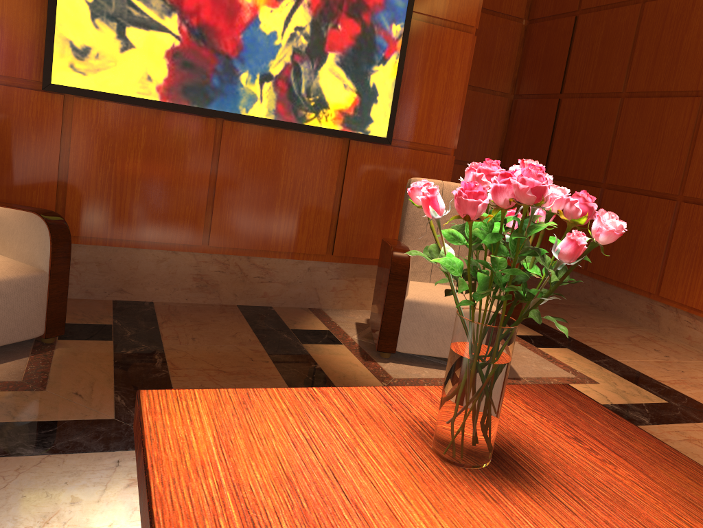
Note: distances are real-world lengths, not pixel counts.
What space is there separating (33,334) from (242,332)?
1.05 m

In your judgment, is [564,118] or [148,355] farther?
[564,118]

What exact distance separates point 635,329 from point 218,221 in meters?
3.37

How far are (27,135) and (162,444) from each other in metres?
2.66

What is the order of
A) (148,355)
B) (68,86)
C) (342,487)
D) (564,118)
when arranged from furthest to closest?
(564,118), (68,86), (148,355), (342,487)

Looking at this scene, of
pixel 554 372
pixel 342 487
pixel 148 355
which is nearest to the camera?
pixel 342 487

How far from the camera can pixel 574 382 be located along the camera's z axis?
337cm

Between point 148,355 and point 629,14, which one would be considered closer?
point 148,355

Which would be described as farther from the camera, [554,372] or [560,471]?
[554,372]

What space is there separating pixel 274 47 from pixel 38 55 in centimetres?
124

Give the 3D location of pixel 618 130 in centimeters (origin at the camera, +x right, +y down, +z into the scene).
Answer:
(234, -95, 533)

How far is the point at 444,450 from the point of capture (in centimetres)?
118

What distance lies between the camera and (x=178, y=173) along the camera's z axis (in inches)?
138

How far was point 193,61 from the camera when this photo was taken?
3349 millimetres

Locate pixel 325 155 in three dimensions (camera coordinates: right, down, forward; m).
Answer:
(-0.17, -0.52, 3.80)

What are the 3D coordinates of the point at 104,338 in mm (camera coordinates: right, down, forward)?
(-1200, 479, 2948)

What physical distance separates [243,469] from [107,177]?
270 cm

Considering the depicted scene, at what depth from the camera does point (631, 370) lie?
3.75 m

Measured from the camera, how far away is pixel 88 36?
314 cm

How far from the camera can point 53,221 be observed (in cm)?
270

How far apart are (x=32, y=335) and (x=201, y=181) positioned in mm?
1283

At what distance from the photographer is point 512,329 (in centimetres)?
113

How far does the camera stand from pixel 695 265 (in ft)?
14.9
